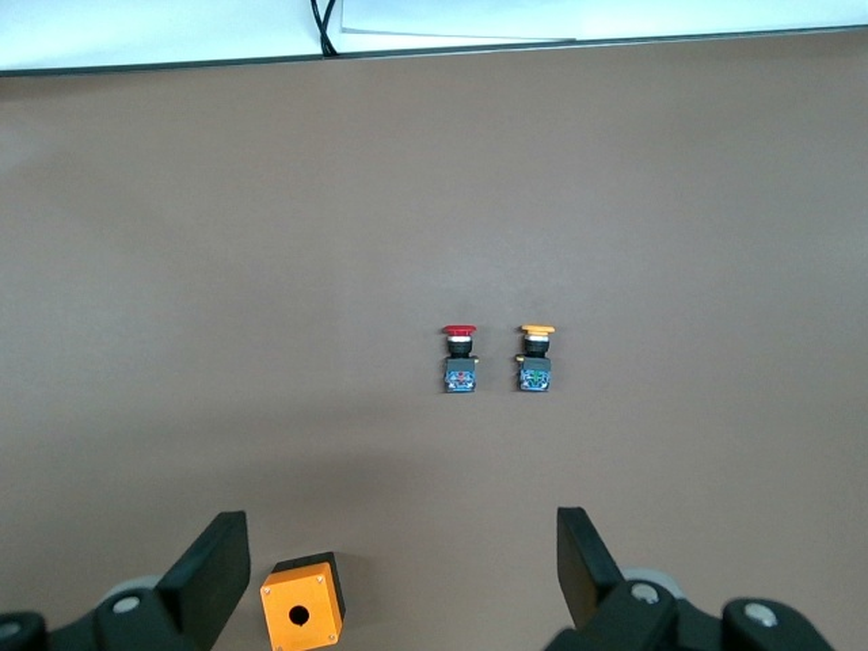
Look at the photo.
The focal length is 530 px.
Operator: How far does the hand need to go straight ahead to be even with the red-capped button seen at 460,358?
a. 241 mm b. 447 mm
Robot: b
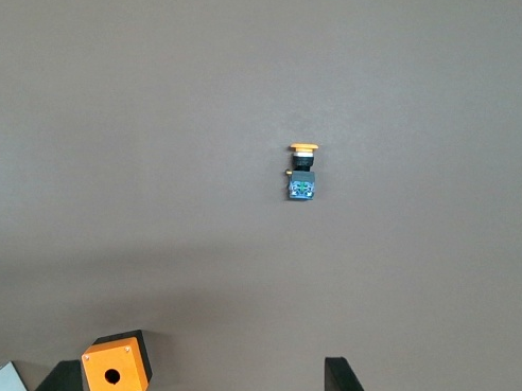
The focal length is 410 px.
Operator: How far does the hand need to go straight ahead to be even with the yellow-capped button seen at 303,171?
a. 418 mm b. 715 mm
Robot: a
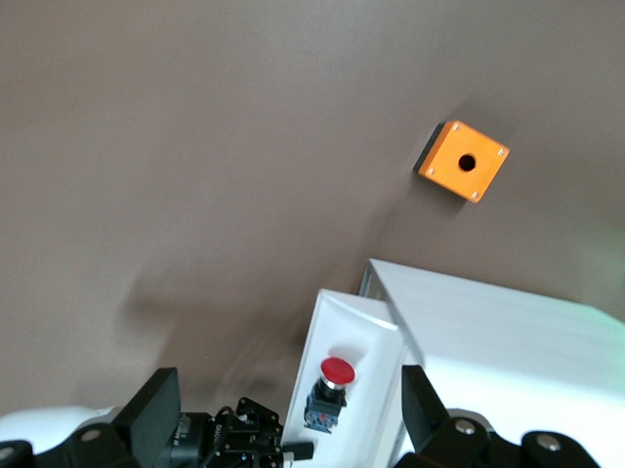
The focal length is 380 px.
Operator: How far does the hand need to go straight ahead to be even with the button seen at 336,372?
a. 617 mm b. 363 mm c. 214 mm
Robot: c
